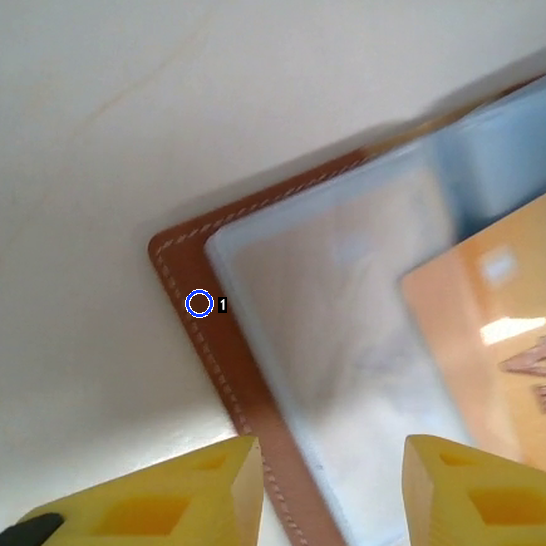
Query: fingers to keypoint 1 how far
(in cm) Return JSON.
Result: {"result_cm": 5.1}
